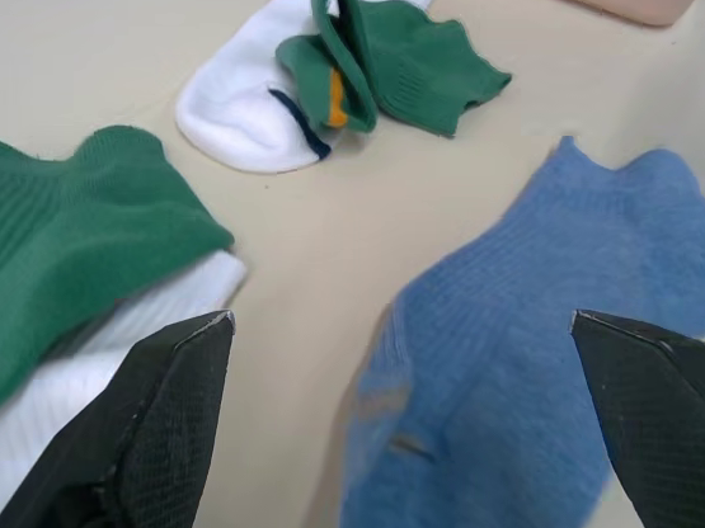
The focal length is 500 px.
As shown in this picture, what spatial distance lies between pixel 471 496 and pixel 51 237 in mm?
145

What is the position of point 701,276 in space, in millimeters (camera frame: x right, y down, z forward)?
(134, 5, 188)

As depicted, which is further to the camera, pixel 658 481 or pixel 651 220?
pixel 651 220

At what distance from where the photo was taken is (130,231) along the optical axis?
15.7cm

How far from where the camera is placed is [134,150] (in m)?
0.20

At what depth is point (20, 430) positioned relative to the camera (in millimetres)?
120

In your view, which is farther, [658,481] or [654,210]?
[654,210]

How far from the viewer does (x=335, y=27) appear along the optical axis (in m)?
0.22

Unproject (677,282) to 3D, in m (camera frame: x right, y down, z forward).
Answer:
(0.123, 0.007, 0.186)

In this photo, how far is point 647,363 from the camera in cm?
7.6

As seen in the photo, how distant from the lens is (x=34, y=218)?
167 millimetres

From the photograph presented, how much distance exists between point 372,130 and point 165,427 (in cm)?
16.9

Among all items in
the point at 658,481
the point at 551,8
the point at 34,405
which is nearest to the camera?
the point at 658,481

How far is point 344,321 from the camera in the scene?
168 millimetres

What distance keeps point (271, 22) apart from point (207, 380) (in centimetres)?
24.3

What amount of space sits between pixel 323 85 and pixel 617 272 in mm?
138

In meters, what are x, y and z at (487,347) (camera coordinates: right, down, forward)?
(0.043, 0.027, 0.159)

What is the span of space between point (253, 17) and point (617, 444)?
0.934 ft

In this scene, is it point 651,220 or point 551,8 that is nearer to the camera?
point 651,220

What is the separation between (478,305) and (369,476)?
0.226 feet

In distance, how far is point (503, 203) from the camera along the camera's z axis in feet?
0.70

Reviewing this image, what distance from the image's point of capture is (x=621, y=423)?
8.4 centimetres

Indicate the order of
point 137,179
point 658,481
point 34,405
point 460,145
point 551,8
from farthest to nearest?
1. point 551,8
2. point 460,145
3. point 137,179
4. point 34,405
5. point 658,481
